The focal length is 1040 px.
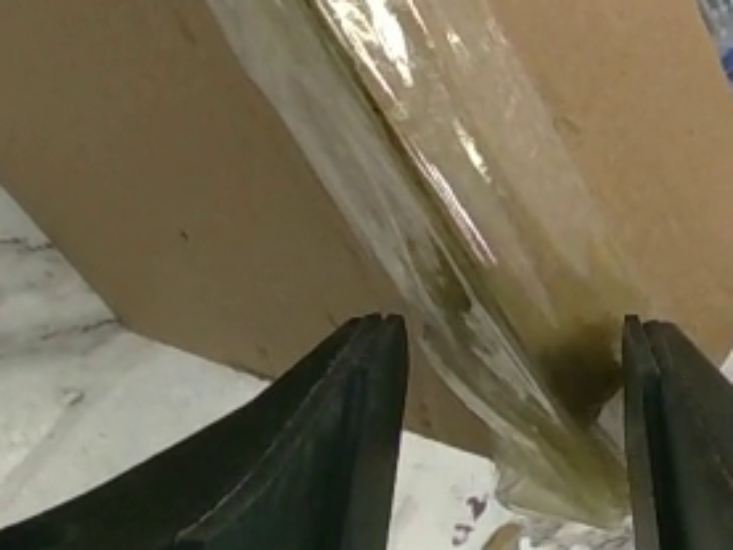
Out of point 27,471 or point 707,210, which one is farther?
point 27,471

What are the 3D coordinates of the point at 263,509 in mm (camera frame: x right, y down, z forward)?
(-8, 18, 85)

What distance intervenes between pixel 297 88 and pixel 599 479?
0.073 metres

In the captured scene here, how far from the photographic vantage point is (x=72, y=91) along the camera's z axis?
196mm

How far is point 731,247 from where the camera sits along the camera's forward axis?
0.178m

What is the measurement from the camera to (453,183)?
13.2 cm

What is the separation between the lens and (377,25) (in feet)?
0.400

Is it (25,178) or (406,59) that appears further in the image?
(25,178)

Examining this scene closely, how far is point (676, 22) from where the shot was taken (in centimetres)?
16.9

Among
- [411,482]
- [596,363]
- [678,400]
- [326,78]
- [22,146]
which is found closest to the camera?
[678,400]

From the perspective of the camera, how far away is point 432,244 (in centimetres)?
13.8

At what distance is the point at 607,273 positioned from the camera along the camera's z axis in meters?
0.153

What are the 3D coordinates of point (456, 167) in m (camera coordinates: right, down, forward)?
(0.012, -0.014, 0.131)

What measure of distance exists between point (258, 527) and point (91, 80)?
12.3cm

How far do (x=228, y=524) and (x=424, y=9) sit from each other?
7.0cm

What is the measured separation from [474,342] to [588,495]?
31 mm

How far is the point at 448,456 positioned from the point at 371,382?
10.34 inches

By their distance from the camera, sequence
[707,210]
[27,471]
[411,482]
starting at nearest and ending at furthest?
[707,210] < [27,471] < [411,482]

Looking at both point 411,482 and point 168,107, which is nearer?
point 168,107

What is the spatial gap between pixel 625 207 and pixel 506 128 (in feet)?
0.116

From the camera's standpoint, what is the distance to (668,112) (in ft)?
0.553

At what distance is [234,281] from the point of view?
0.693 feet

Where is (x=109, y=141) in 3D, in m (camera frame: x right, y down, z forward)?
(-0.047, -0.025, 0.203)
